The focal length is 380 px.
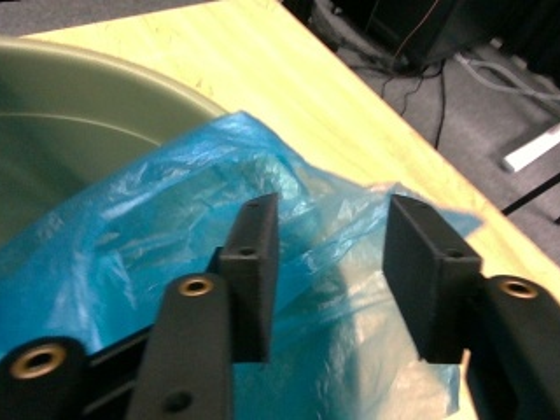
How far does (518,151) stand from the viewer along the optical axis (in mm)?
1430

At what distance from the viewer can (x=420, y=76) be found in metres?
1.634

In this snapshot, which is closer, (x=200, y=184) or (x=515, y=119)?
(x=200, y=184)

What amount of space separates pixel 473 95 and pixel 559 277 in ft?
4.896

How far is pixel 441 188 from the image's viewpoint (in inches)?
16.88

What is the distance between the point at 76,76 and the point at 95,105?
1.4 centimetres

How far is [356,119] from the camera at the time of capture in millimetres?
462

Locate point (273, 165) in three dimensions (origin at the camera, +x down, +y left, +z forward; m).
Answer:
(-0.012, 0.002, 0.106)

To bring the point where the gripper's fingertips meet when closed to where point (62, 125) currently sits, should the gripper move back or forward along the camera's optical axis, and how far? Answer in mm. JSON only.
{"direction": "forward", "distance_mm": 55}

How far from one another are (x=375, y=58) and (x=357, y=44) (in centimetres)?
9.4

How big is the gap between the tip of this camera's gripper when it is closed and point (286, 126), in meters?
0.335

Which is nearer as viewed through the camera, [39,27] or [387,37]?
[39,27]

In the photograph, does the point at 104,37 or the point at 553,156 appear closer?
the point at 104,37

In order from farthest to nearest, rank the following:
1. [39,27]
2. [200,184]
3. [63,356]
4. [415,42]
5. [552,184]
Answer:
[415,42] → [39,27] → [552,184] → [200,184] → [63,356]

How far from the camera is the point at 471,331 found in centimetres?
6.8

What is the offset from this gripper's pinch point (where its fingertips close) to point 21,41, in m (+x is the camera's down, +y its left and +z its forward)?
(-0.069, 0.108, 0.031)

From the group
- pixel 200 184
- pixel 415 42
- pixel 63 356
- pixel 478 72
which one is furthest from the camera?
pixel 478 72

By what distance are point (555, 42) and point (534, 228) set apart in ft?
3.287

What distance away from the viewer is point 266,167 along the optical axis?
0.348 feet

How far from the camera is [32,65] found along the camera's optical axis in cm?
14.7

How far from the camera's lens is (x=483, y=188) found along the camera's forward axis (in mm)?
1333

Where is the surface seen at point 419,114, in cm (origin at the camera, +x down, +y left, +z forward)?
(-38.0, -55.5, 149.1)

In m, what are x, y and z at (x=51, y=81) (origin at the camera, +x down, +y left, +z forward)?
(-0.051, 0.090, 0.153)

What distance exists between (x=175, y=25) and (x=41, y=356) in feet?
1.713

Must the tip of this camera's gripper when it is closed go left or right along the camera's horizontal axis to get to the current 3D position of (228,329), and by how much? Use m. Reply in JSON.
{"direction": "left", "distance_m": 0.020}

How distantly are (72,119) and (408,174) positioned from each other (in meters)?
0.353

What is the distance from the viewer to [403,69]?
5.246ft
